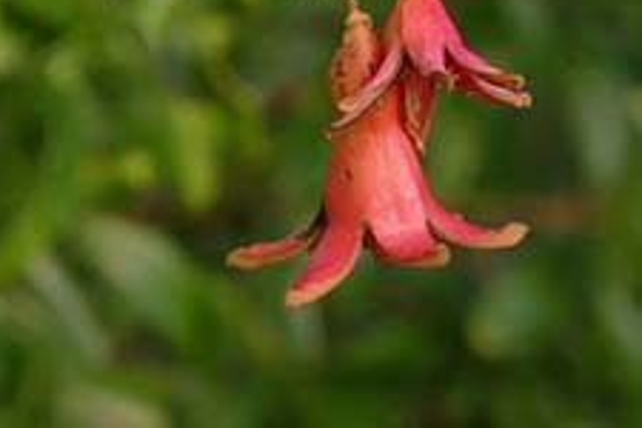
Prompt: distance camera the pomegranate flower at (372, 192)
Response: 66.6 cm

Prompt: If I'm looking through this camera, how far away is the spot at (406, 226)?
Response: 66.5 cm

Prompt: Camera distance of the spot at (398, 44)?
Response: 66.7 cm

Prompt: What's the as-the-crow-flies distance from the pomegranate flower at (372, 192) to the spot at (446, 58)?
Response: 2.5 cm

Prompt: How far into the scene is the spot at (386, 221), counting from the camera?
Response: 66.4 cm

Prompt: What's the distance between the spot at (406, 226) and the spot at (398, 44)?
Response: 3.0 cm

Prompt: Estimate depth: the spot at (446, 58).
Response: 66.6 cm

